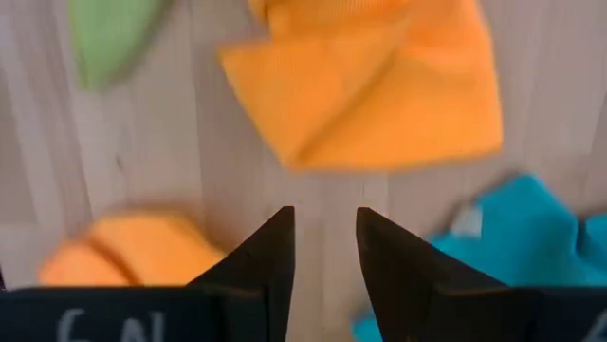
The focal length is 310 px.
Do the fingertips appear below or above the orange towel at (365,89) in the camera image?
below
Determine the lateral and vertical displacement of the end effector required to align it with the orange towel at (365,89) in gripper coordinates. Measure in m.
0.027 right and 0.036 up
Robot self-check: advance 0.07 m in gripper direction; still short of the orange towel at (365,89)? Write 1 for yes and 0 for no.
1
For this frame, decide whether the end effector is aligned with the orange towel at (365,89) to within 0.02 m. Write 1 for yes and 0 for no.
0
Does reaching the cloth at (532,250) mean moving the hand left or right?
right
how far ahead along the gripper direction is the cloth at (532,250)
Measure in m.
0.090
